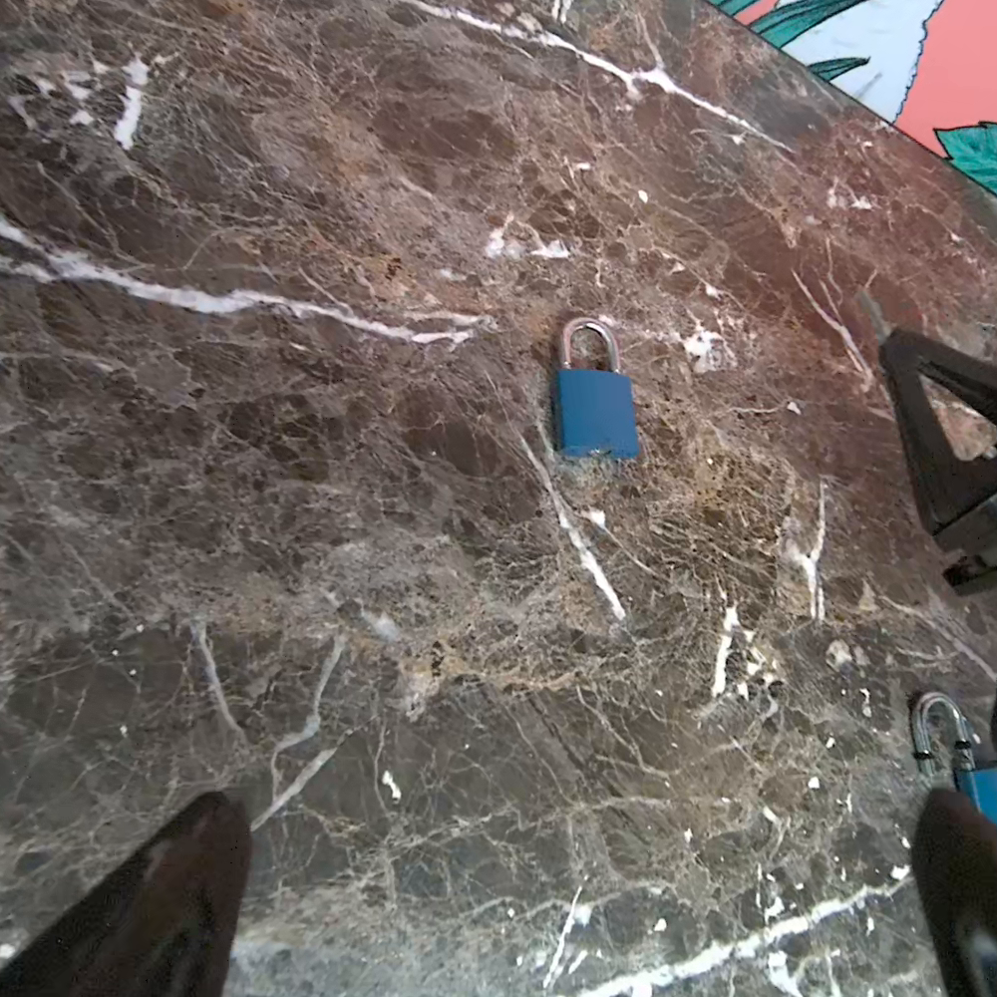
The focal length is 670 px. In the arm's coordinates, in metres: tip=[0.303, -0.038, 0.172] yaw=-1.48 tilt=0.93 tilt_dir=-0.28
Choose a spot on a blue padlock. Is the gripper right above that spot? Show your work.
Blue padlock: at (593, 392)
Where the gripper would land: (360, 775)
Error right in the picture ≈ 0.081 m
Error up in the picture ≈ 0.143 m
Picture right, in the arm's axes = (cos(yaw), sin(yaw)) = (cos(-1.48), sin(-1.48)) = (0.091, -0.996)
Picture up, in the arm's axes = (-sin(yaw), cos(yaw)) = (0.996, 0.091)
Move = error right × picture right + error up × picture up = 0.081 × (0.091, -0.996) + 0.143 × (0.996, 0.091) = (0.150, -0.068) m
New position = tip + move = (0.303, -0.038) + (0.150, -0.068) = (0.453, -0.106) m
Distance to move = √(0.150² + (-0.068)²) = 0.165 m
Lined up (within 0.02 m)? 0.165 ≥ 0.02, so no
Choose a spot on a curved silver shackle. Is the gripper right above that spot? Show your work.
Curved silver shackle: at (580, 321)
Where the gripper would land: (360, 775)
Error right in the picture ≈ 0.078 m
Error up in the picture ≈ 0.179 m
Picture right, in the arm's axes = (cos(yaw), sin(yaw)) = (cos(-1.48), sin(-1.48)) = (0.091, -0.996)
Picture up, in the arm's axes = (-sin(yaw), cos(yaw)) = (0.996, 0.091)
Move = error right × picture right + error up × picture up = 0.078 × (0.091, -0.996) + 0.179 × (0.996, 0.091) = (0.185, -0.061) m
New position = tip + move = (0.303, -0.038) + (0.185, -0.061) = (0.488, -0.099) m
Distance to move = √(0.185² + (-0.061)²) = 0.195 m
Lined up (within 0.02 m)? 0.195 ≥ 0.02, so no
